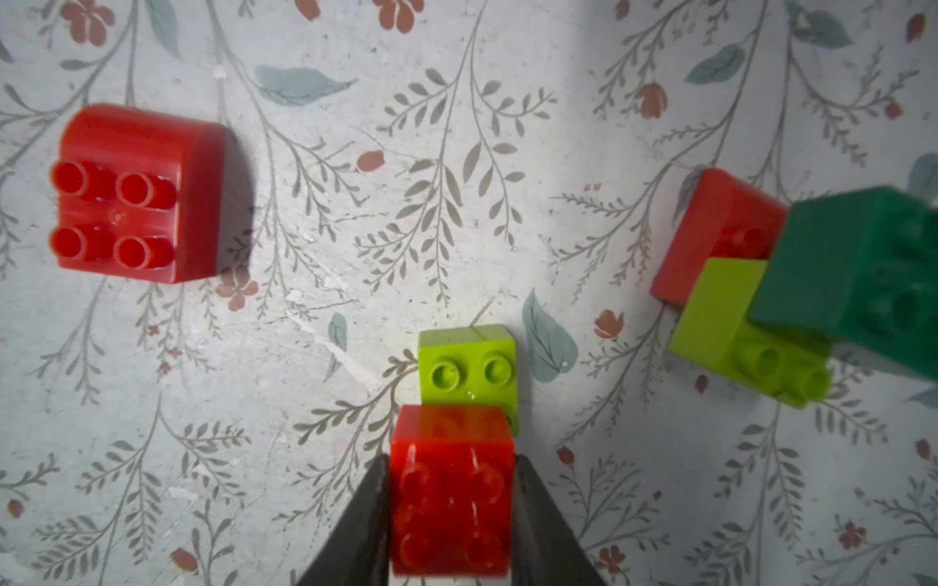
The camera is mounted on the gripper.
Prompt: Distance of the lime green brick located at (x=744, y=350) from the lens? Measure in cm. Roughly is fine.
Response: 9 centimeters or so.

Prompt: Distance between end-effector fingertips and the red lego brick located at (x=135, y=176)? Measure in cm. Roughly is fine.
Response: Something like 12 centimeters.

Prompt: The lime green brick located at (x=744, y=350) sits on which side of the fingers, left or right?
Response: Right, I think.

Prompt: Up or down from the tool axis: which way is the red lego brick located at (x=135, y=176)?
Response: Shift up.

